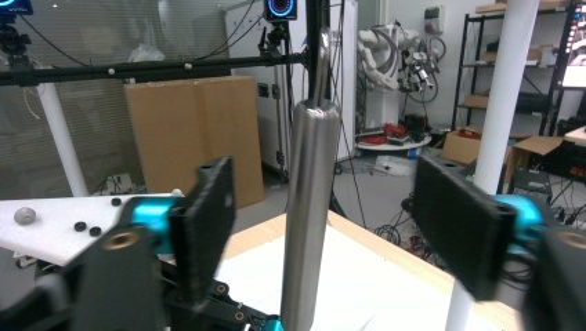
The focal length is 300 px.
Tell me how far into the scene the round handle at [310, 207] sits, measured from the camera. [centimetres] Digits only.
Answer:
10.3
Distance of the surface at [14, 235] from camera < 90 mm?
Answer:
No.
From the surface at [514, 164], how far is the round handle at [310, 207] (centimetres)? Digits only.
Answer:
256.0
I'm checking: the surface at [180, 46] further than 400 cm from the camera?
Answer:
No.
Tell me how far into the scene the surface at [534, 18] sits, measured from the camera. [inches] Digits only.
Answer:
8.5
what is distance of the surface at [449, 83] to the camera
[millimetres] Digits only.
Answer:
3117
